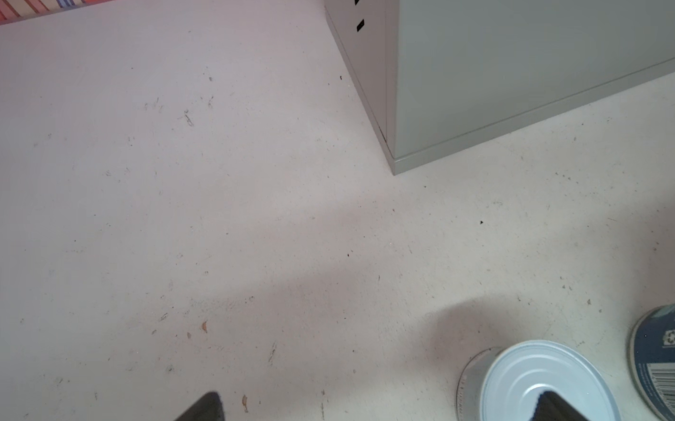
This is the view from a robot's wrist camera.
Camera distance of the spot at (22, 31)?

17.5 inches

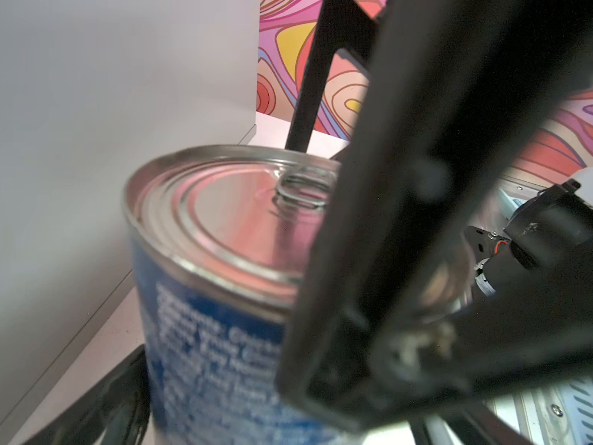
Camera distance of the spot at (215, 115)?

13.9 inches

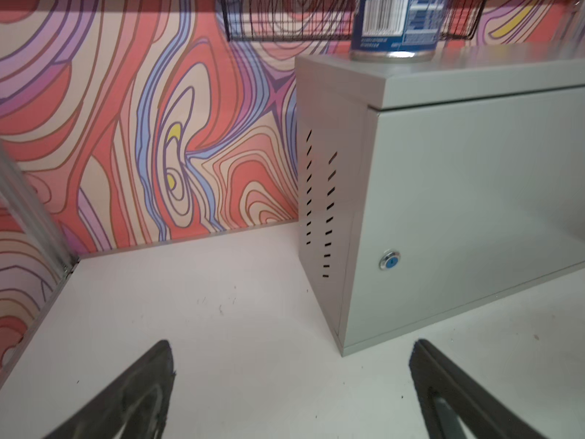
Camera distance of the spot at (180, 290)?

18.8 inches

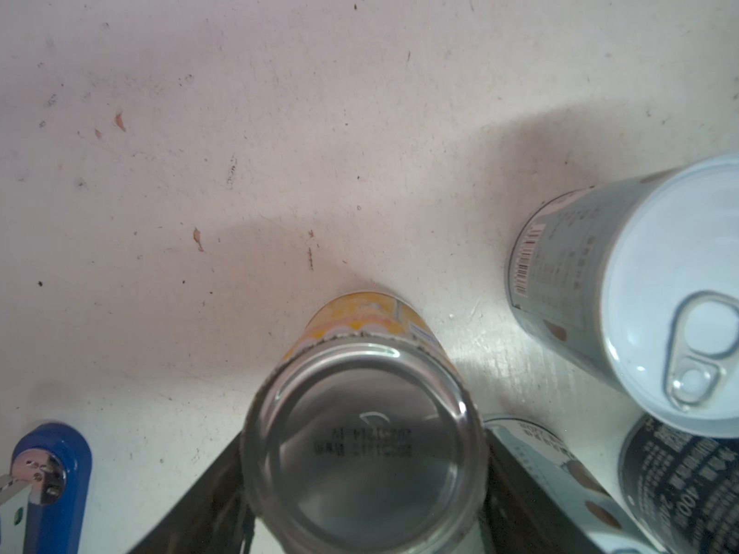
Camera distance of the spot at (114, 212)?

5.9 inches

